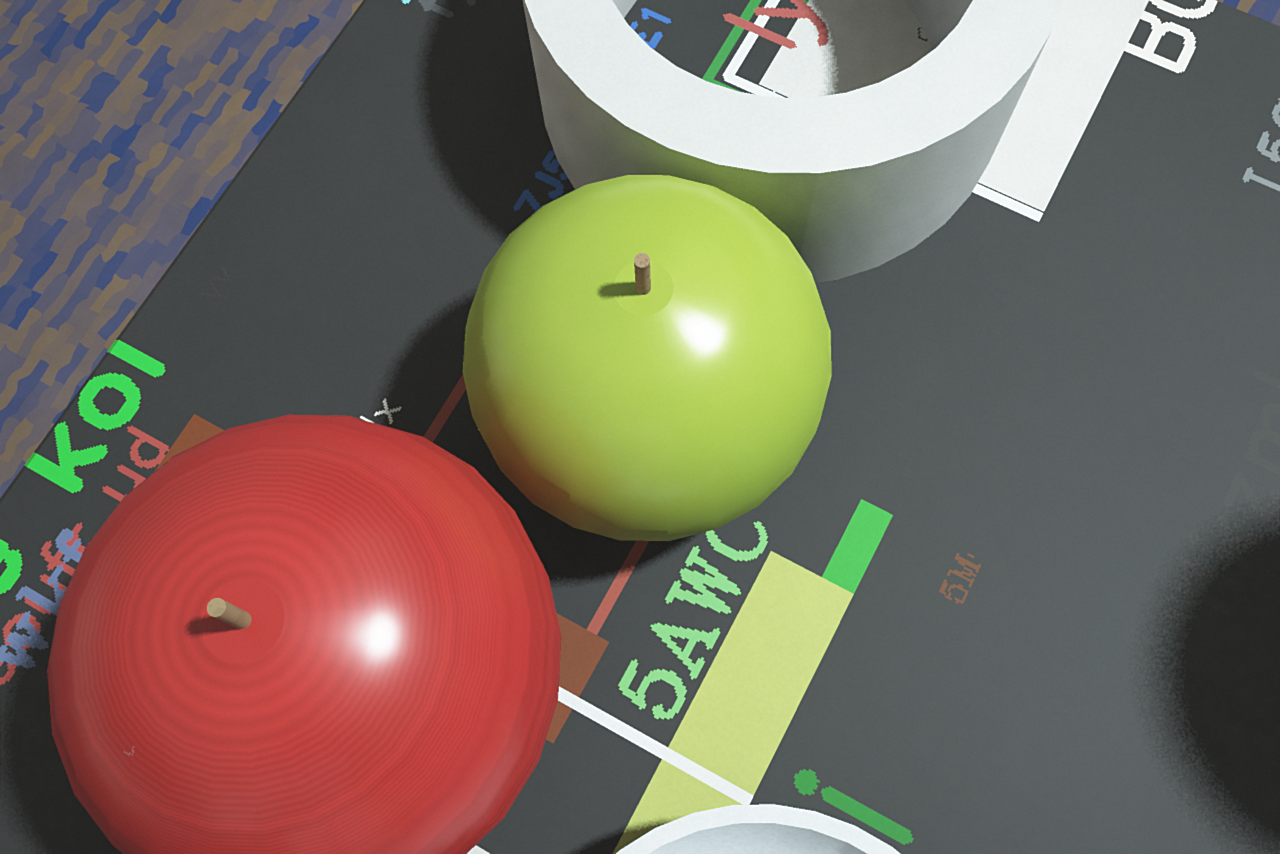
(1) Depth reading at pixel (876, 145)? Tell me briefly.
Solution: 22.1 cm, roughly.
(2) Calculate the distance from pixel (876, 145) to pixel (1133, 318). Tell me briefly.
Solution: Estimated: 7.9 cm.
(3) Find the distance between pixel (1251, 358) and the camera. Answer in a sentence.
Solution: It's roughly 25.7 cm from the lens.
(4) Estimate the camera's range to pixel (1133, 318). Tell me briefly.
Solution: Roughly 26.1 cm.
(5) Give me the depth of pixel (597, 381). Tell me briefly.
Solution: About 19.6 cm from the camera.
